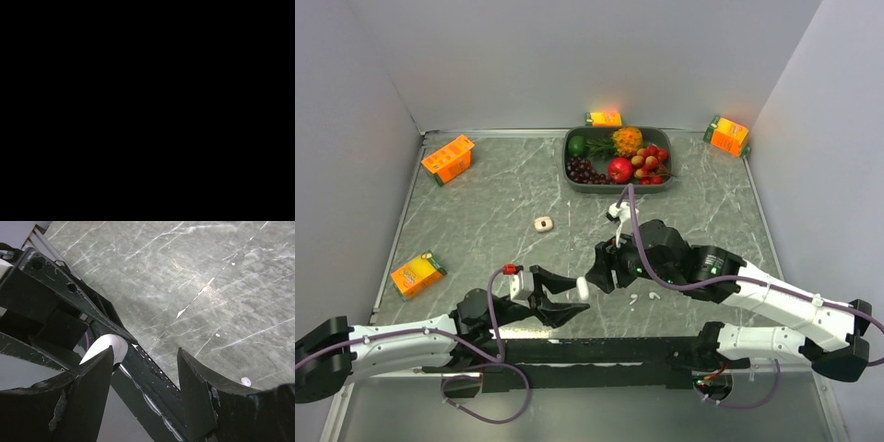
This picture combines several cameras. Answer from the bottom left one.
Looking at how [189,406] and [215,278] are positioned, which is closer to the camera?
[189,406]

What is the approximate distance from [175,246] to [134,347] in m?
0.244

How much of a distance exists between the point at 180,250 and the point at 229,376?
28.1cm

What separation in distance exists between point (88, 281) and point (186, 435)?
1.427 feet

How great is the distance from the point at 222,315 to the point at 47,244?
0.557m

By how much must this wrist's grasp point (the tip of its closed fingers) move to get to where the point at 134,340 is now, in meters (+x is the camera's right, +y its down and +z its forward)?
(-0.011, -0.008, 0.035)

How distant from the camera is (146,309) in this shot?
0.414 metres

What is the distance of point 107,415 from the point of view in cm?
42.9

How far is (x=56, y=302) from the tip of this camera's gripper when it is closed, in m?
0.114

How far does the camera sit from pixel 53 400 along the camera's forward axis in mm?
61

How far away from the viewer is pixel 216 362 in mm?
350

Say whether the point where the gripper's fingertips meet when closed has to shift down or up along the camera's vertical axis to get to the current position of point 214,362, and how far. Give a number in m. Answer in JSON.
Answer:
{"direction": "down", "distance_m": 0.044}

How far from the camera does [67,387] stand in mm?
73

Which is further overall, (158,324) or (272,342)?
(158,324)

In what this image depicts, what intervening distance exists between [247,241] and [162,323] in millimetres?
228

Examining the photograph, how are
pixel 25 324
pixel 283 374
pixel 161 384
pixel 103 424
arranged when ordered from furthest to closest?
pixel 103 424 > pixel 161 384 > pixel 283 374 > pixel 25 324

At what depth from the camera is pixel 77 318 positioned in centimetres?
22.0

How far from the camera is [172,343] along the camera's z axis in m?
0.385

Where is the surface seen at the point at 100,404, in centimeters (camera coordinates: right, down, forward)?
(-3.2, 4.7, 11.4)

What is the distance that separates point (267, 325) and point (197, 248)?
0.679 feet

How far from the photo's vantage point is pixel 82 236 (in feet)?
1.655

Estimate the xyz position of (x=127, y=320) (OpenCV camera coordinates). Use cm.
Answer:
(-5.4, -2.3, 43.0)

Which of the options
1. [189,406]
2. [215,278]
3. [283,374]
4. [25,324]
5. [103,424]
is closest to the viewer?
[189,406]

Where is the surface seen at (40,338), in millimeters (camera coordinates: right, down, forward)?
(-122, 8, 198)

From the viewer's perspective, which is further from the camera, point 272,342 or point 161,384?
point 161,384

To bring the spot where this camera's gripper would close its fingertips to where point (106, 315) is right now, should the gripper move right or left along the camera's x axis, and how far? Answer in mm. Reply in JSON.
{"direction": "left", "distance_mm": 42}

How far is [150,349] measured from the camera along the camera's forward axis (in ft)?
1.324
